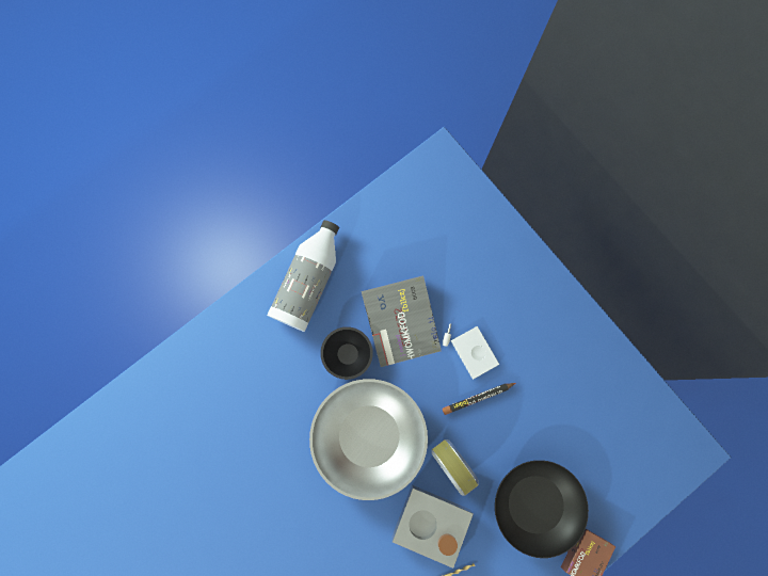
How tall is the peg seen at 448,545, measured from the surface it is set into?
About 1 centimeter.

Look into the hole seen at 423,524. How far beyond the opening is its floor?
About 2 centimeters.

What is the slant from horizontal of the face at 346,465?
About 29 degrees.

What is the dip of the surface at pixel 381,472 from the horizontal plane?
About 30 degrees.

